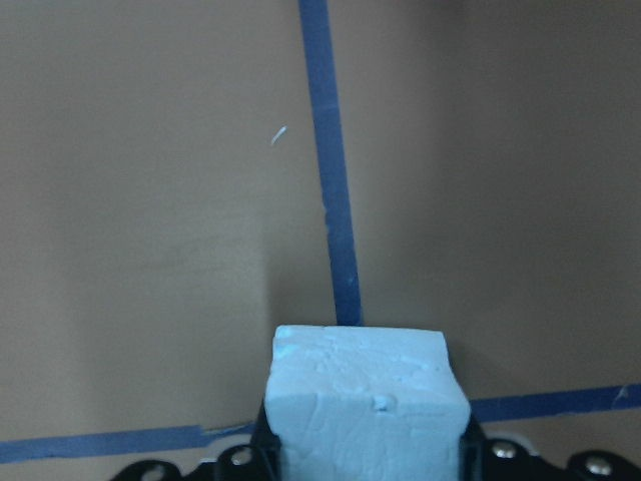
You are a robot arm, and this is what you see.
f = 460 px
Depth estimate for the spot at pixel 315,107, please. Use inches.
6.6

Work out which of the spot at pixel 289,452 and the spot at pixel 578,41 is closer to the camera.
spot at pixel 289,452

I want to know how far the spot at pixel 427,72 is from the camera. Use inches.
6.5

Depth reading at the spot at pixel 201,95? Use inches.
6.7

If you measured straight from the spot at pixel 201,95 to the spot at pixel 289,452 with a ruler, what would you get? Use inches.
4.9

Give me the range from the camera to the spot at pixel 85,46. Use inches.
6.6

Between the spot at pixel 578,41 and the spot at pixel 372,205, what's the distance? Use inches.
3.6

How far away does the spot at pixel 372,205 sit from the point where this was shot? Use inches.
6.8

